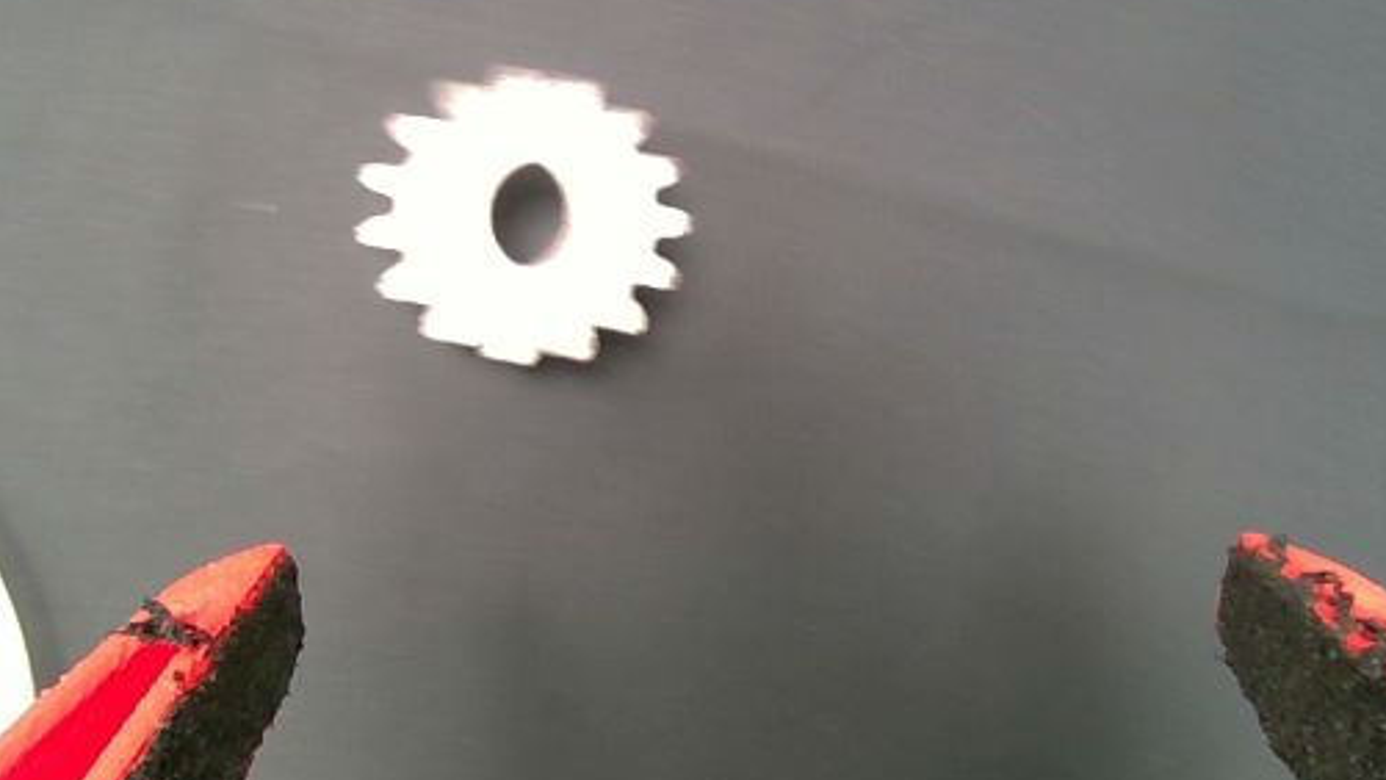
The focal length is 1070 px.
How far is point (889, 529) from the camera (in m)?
0.18
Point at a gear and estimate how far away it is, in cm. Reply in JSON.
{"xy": [499, 305], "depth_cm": 15.4}
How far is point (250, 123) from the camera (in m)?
0.17
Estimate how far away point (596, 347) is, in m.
0.17
